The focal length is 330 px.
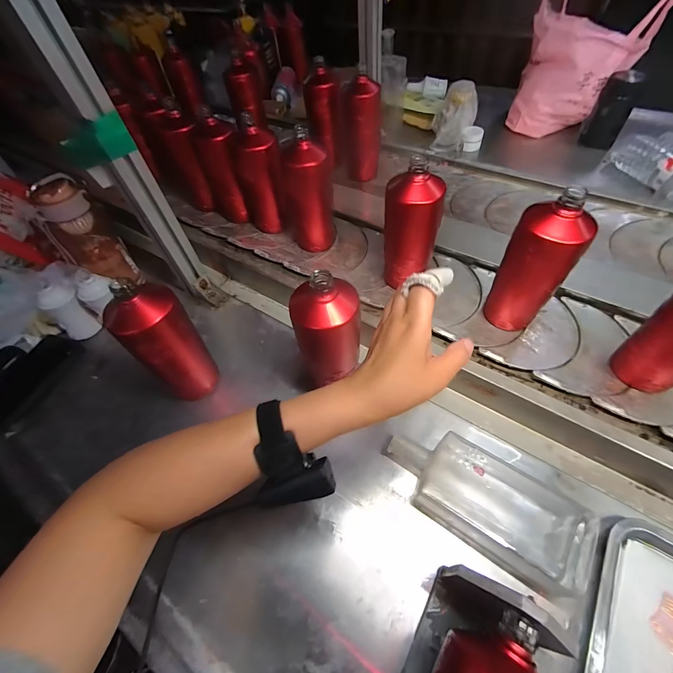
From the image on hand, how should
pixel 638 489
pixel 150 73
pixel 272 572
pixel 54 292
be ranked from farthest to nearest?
pixel 150 73, pixel 54 292, pixel 638 489, pixel 272 572

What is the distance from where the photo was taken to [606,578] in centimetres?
34.6

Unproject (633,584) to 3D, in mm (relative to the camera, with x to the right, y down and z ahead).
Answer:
(311, 260, 345)

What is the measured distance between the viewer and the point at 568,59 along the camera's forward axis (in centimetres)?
76.3

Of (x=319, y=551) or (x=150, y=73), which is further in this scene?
(x=150, y=73)

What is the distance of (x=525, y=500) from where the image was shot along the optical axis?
0.364 m

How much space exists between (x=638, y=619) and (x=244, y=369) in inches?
22.07

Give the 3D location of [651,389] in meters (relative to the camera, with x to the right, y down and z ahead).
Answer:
(0.423, 0.071, 0.441)

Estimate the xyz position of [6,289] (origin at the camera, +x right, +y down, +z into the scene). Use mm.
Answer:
(-572, -82, 570)

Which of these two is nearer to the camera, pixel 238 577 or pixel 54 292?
pixel 238 577

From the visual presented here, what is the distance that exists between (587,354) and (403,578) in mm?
407

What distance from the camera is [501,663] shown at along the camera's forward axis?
245 mm

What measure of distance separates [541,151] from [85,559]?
1162 mm

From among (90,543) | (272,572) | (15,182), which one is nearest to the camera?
(90,543)

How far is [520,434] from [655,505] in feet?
0.552

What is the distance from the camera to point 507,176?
75.6 cm

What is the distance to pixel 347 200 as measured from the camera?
0.772m

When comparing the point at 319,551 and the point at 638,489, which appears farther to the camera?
the point at 638,489

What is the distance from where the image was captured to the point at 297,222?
0.661m

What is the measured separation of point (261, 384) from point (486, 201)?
0.601 m

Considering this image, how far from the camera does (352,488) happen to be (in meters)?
0.429

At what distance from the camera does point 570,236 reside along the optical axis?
38.2 centimetres

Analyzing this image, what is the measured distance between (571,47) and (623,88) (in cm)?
15.0
